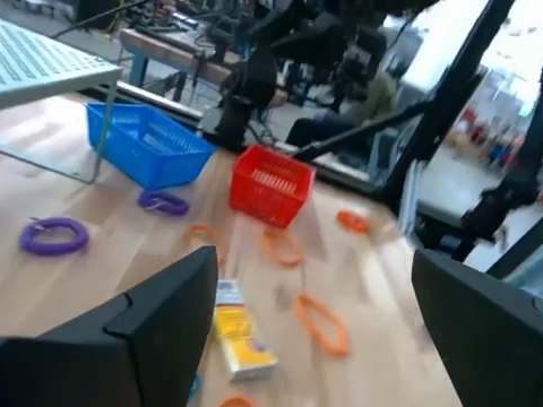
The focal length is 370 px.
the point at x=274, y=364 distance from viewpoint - 28.5 centimeters
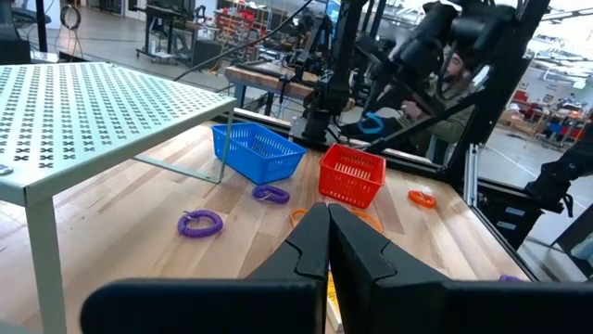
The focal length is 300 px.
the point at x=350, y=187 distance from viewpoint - 51.2 centimeters
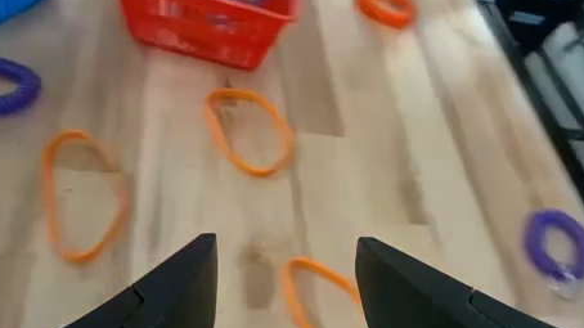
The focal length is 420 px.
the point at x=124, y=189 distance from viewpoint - 21.6 centimeters
